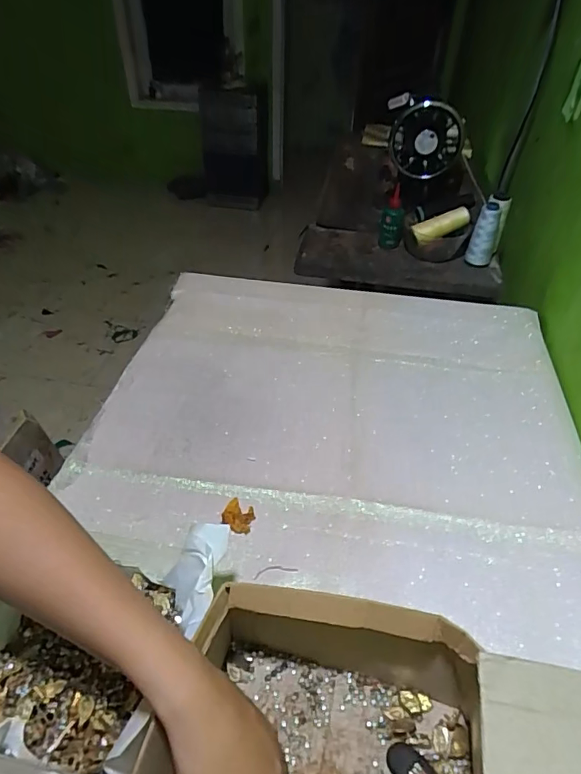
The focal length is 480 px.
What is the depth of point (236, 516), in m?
0.515
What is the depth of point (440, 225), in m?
0.911
